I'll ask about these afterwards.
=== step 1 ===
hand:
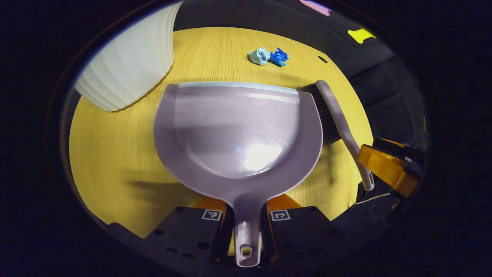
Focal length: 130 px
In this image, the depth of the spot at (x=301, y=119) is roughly 16.2 cm.
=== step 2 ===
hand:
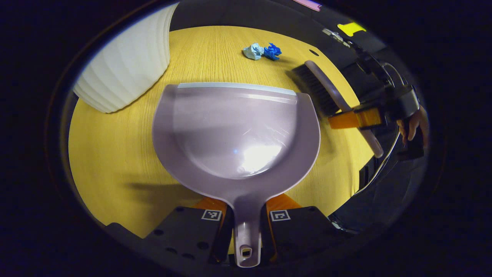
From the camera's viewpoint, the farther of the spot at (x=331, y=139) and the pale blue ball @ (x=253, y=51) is the spot at (x=331, y=139).
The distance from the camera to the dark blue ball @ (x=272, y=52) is 19.9 cm.
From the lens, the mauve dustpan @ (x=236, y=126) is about 15.5 cm away.
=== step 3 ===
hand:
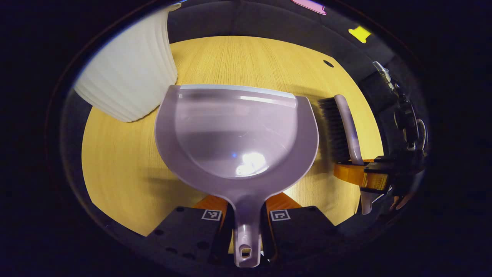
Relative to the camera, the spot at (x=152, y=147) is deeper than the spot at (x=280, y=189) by 4.8 cm.
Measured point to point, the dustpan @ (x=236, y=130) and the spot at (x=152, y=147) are 14.2 cm apart.
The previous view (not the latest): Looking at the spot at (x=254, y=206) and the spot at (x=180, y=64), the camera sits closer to the spot at (x=254, y=206).
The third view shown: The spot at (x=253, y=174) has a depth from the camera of 14.3 cm.
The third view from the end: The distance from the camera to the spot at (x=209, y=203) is 9.5 cm.
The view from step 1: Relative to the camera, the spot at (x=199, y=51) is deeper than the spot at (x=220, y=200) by 7.7 cm.
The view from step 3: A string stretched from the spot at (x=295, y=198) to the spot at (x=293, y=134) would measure 11.3 cm.
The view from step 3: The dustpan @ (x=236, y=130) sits 15.3 cm from the camera.
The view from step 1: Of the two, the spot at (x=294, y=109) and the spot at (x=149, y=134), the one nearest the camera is the spot at (x=149, y=134).
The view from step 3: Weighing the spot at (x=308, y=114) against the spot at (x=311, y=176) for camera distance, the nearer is the spot at (x=308, y=114).
